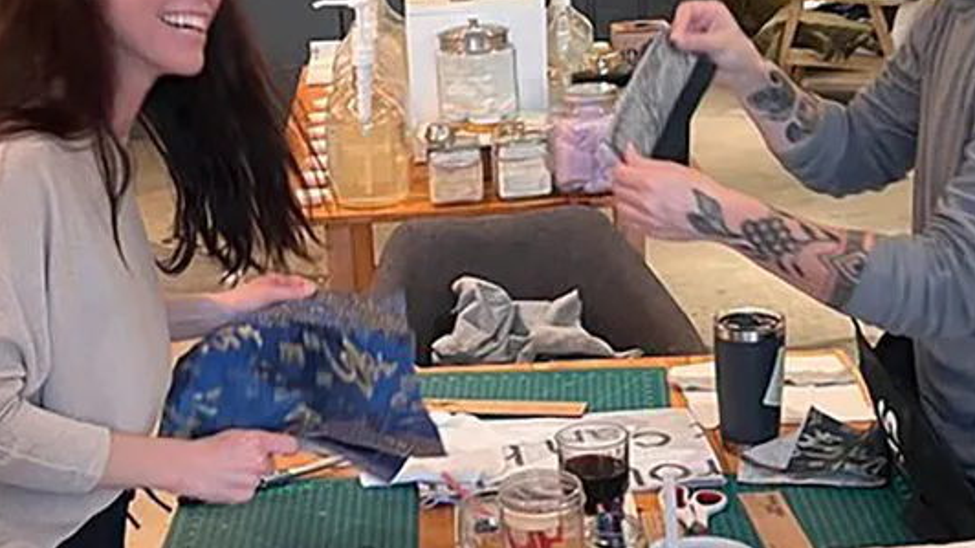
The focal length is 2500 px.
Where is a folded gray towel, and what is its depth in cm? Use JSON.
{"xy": [514, 328], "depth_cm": 360.6}
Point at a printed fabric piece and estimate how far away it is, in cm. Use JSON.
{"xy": [310, 382], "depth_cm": 258.4}
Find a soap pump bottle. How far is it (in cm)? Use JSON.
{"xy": [365, 121], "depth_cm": 390.2}
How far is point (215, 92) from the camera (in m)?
2.91
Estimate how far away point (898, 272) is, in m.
2.60
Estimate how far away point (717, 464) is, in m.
2.81
